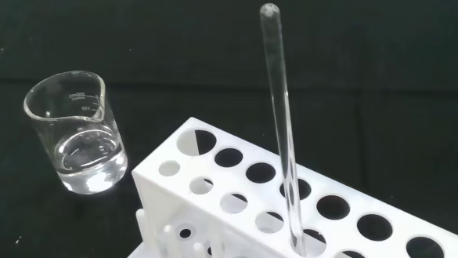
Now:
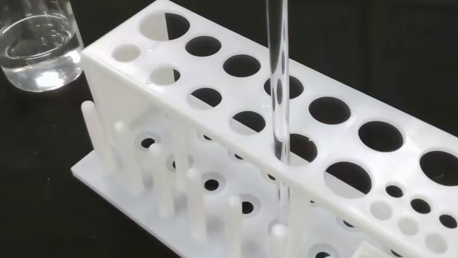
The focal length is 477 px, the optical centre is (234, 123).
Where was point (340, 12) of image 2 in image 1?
[337, 102]
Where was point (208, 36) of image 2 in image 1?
[231, 148]
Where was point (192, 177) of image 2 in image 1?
out of view
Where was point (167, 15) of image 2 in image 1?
[196, 131]
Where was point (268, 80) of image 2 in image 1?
[282, 184]
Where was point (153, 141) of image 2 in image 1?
[189, 231]
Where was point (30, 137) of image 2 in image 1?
[87, 235]
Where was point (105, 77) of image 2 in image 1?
[152, 187]
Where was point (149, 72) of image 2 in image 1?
[188, 184]
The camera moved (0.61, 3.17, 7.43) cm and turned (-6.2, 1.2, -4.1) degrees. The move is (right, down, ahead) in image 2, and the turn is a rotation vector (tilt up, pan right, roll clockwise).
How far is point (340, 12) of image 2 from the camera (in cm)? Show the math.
In image 1: (337, 102)
Lens distortion: small
Without the rotation = (337, 102) rotated by (6.2, -1.2, 4.1) degrees = (331, 57)
Shift in y = 57 - 12 = 45 px
Pixels from centre = 57 - 123 = -66 px
Depth = (focal length · move down - pixels from centre · move ahead) / shift = (477 · 3.17 - (-66) · 7.43) / 45 = (1512.09 - (-490.38)) / 45 = 2002.47 / 45 = 44.5 cm
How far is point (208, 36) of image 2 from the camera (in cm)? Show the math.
In image 1: (231, 148)
Lens distortion: small
Without the rotation = (231, 148) rotated by (6.2, -1.2, 4.1) degrees = (221, 96)
Shift in y = 96 - 36 = 60 px
Pixels from centre = 96 - 123 = -27 px
Depth = (focal length · move down - pixels from centre · move ahead) / shift = (477 · 3.17 - (-27) · 7.43) / 60 = (1512.09 - (-200.61)) / 60 = 1712.7 / 60 = 28.5 cm
